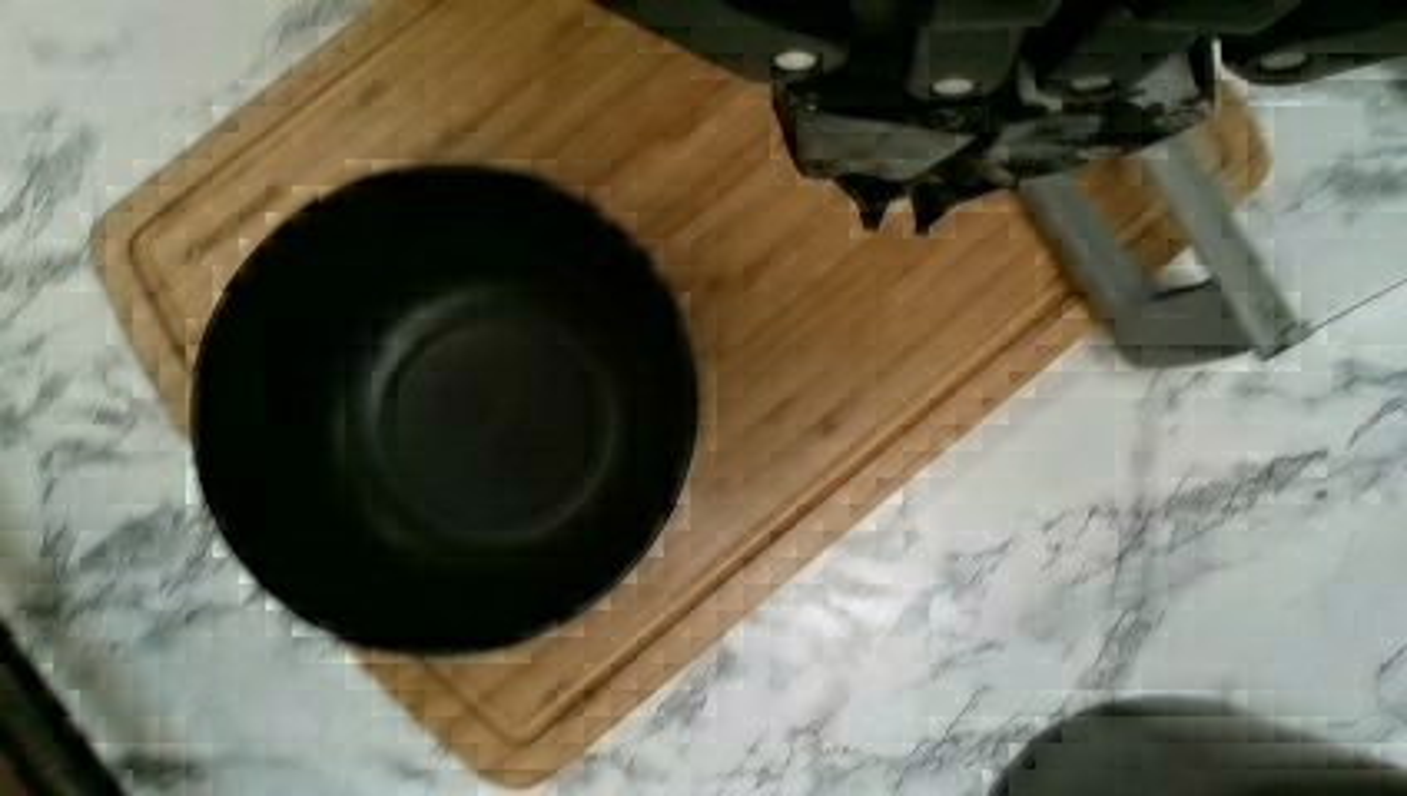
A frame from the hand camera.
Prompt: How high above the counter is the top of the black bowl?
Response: 8.2 centimetres

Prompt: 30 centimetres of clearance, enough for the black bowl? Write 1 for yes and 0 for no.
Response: 1

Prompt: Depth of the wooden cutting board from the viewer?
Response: 40.5 centimetres

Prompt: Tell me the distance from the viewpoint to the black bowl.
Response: 40.6 centimetres

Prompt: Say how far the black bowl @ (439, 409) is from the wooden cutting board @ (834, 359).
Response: 15.8 centimetres

